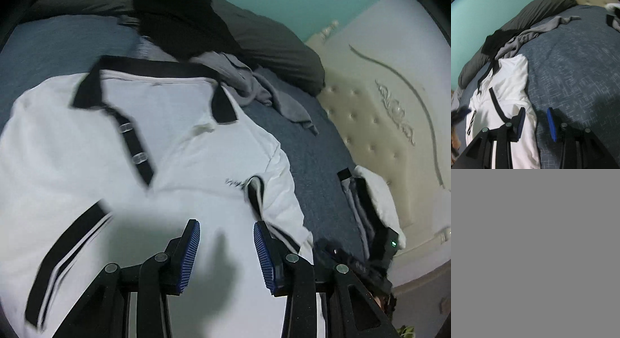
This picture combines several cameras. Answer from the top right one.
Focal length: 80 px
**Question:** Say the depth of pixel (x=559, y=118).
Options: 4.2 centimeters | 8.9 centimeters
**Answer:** 8.9 centimeters

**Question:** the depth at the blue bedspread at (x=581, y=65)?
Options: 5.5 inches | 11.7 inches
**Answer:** 5.5 inches

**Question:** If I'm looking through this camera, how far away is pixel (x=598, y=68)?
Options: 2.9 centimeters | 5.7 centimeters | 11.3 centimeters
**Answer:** 11.3 centimeters

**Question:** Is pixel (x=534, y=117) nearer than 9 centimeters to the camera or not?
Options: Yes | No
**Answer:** No

